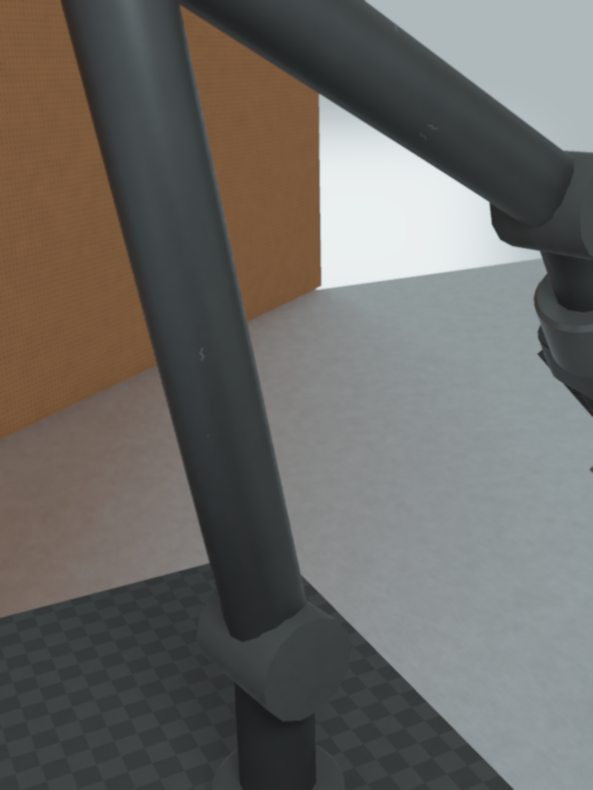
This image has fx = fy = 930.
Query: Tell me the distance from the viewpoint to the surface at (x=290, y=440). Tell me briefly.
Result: Approximately 3.13m.
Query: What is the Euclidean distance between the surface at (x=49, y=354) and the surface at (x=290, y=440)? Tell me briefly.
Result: Somewhere around 0.95m.
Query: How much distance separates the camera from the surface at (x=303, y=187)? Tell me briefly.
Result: Around 4.92m.
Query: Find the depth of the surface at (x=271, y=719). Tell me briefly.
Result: 0.50m, roughly.
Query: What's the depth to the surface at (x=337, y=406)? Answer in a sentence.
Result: It's roughly 3.43m from the lens.
